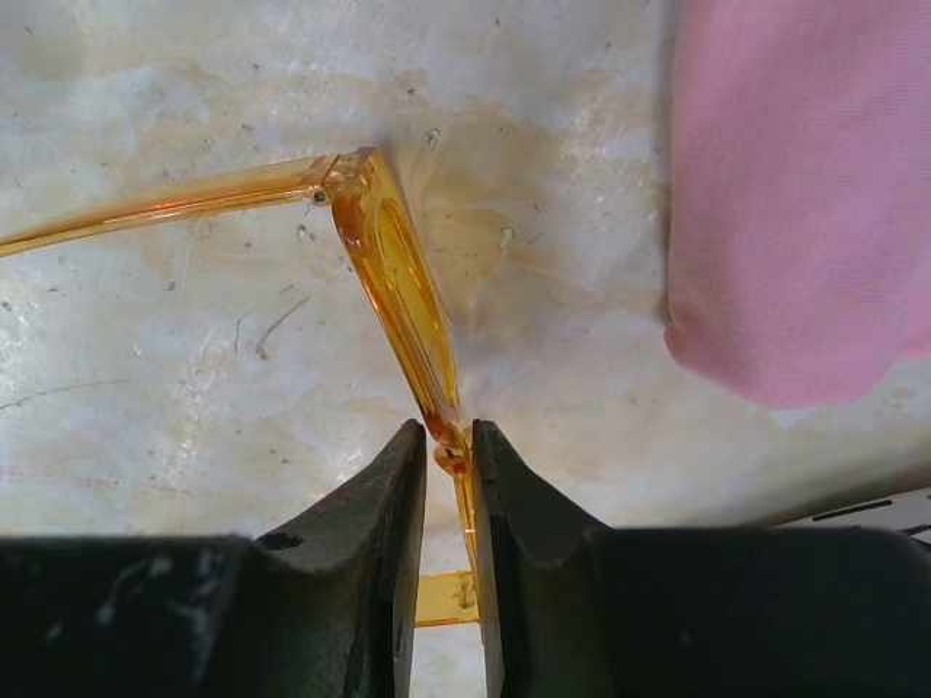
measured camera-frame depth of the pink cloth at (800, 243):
11 cm
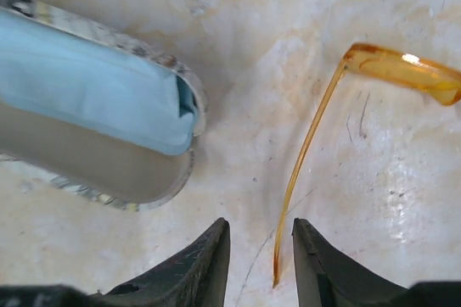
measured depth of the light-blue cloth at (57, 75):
20 cm
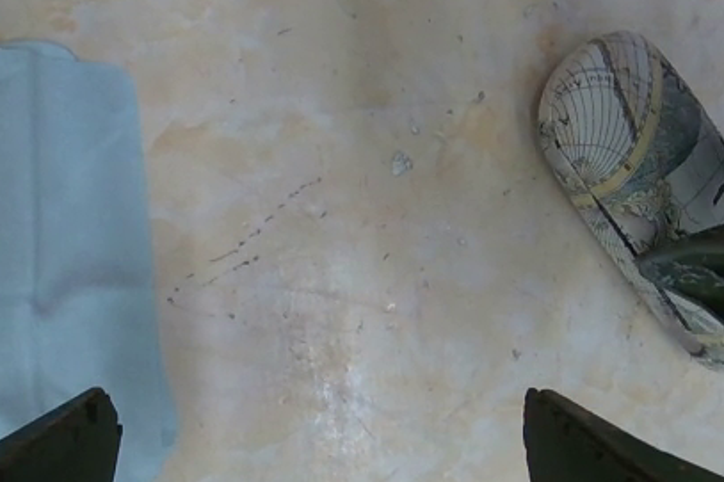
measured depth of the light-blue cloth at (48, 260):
21 cm
